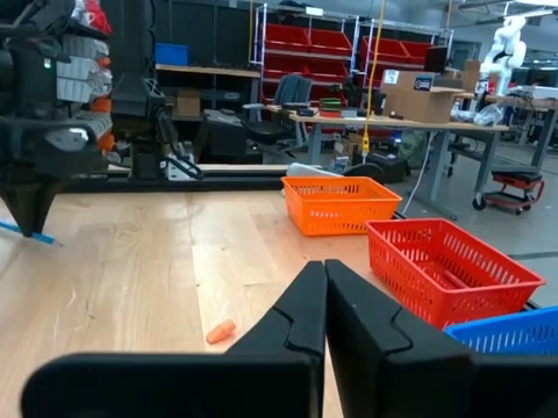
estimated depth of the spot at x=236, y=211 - 23.1 inches
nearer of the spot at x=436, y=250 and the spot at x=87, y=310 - the spot at x=87, y=310
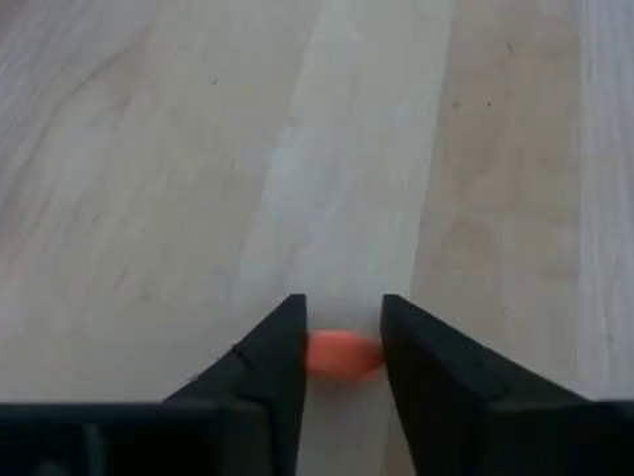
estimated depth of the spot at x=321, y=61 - 5.3 inches
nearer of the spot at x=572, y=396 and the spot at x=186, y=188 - the spot at x=572, y=396
